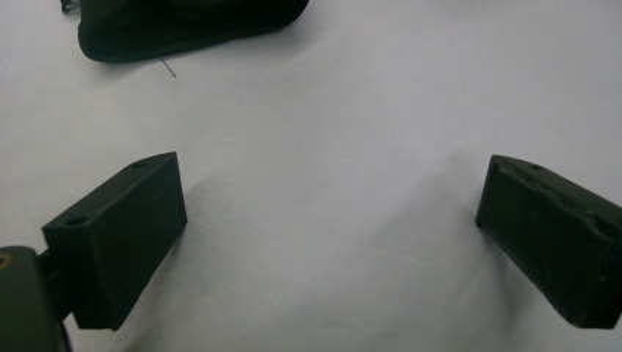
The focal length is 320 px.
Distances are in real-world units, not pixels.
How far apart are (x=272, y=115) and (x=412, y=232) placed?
0.063m

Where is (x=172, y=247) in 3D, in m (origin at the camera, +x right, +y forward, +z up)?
(-0.042, 0.095, -0.021)

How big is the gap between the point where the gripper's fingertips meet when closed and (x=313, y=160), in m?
0.004

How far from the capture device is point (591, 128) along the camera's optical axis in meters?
0.117

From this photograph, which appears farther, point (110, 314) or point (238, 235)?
point (238, 235)

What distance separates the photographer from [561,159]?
11.2 cm

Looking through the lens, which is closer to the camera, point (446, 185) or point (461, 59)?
point (446, 185)

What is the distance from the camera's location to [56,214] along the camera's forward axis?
0.324ft

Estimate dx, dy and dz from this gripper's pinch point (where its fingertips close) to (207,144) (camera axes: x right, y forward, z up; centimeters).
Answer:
(-4.0, 0.2, 0.6)

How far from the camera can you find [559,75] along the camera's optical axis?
0.126m

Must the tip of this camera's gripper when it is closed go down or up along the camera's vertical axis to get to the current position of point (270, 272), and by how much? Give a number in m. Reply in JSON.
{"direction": "down", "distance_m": 0.033}

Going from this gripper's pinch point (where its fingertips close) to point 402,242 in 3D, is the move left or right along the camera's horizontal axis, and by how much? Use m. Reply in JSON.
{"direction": "right", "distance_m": 0.023}

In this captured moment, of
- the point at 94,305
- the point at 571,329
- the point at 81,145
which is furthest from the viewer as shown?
the point at 81,145

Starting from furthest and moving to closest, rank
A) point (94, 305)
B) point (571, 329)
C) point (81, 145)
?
1. point (81, 145)
2. point (571, 329)
3. point (94, 305)

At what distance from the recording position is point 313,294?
0.298 ft

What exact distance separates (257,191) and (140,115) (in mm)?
53

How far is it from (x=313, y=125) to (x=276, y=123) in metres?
0.013

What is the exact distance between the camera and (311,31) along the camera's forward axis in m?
0.133

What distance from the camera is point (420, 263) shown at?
95 millimetres

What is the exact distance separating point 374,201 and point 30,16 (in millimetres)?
159

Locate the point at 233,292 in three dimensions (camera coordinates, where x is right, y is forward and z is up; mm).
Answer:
(-22, 91, -33)

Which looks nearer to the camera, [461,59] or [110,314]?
[110,314]

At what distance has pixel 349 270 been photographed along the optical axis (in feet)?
0.308

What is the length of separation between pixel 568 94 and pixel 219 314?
0.148 meters

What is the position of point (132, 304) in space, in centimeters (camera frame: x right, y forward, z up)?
(-3.8, 6.8, -2.8)

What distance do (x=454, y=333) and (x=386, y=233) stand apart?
1.27 inches

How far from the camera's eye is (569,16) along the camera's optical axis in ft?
0.454
